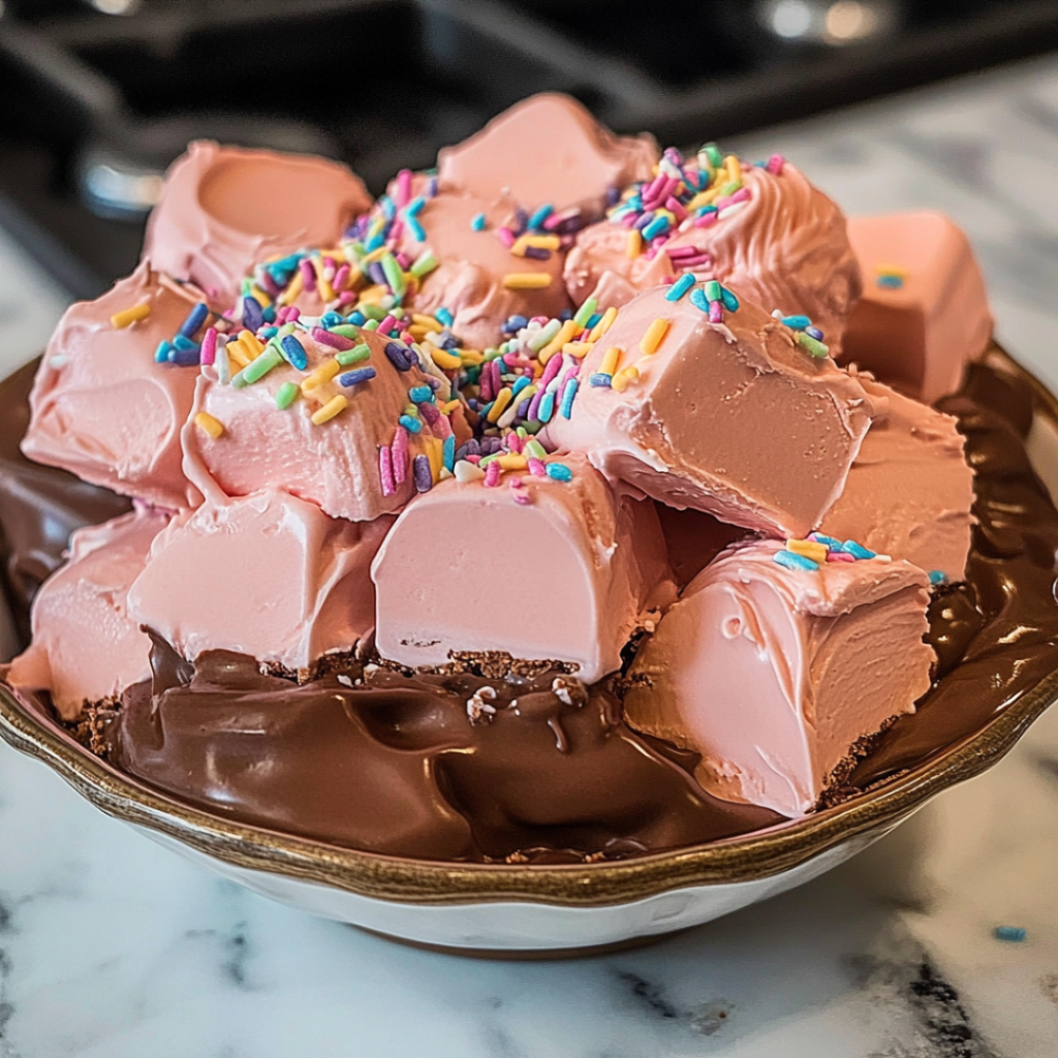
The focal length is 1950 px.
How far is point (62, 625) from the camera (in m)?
0.33
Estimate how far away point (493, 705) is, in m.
0.29
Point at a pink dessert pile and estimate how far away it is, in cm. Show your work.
Position in the image: (525, 436)
Edges: (36, 413), (969, 473)
Apparent span = sqrt((969 - 36)^2 + (473 - 413)^2) = 935 px
Physical span ≈ 14.5 cm
Distance = focal length * physical span / apparent span = 1950 * 14.5 / 935 = 30.2 cm
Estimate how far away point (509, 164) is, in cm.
36.9
